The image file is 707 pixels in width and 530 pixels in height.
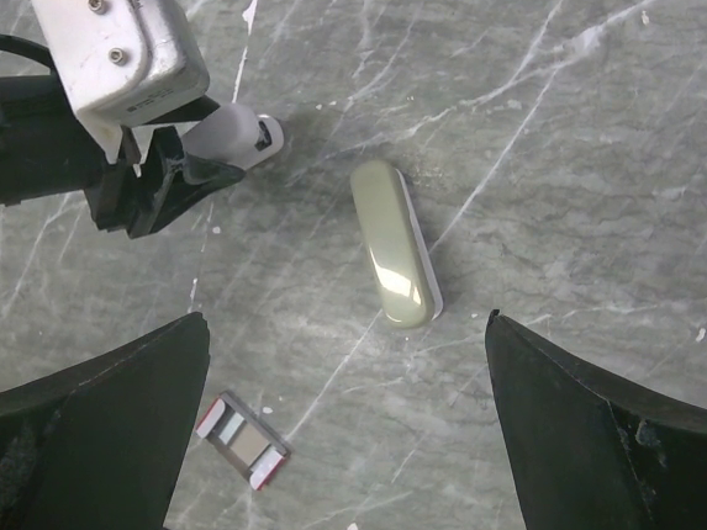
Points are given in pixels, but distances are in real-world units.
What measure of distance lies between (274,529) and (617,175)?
349 mm

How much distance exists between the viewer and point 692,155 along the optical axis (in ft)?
0.889

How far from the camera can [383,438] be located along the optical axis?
0.340 meters

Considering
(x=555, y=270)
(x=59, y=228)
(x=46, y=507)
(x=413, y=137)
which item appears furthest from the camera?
(x=59, y=228)

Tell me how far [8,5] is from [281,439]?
446mm

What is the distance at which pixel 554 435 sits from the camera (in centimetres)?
9.6

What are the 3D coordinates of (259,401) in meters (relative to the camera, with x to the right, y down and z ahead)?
(-0.071, 0.104, 0.371)

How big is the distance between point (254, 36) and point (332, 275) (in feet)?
0.608

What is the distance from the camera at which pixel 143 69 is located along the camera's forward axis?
0.172 m

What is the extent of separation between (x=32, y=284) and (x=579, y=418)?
486 millimetres

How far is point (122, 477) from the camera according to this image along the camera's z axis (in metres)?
0.098

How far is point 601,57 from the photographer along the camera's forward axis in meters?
0.283

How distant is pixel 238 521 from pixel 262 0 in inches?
15.69

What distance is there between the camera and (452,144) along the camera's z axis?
0.314 m

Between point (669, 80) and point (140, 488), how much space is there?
32.3 centimetres

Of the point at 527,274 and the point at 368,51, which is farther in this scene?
the point at 368,51

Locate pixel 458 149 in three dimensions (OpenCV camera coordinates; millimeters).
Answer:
(68, -75, 313)

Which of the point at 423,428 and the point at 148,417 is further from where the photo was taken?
the point at 423,428

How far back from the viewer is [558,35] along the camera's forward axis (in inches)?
11.43

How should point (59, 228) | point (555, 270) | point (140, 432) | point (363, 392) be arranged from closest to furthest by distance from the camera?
point (140, 432)
point (555, 270)
point (363, 392)
point (59, 228)

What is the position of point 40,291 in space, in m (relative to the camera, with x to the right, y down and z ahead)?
(-0.282, 0.024, 0.438)

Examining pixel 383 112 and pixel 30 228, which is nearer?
pixel 383 112

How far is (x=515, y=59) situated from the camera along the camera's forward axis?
299mm
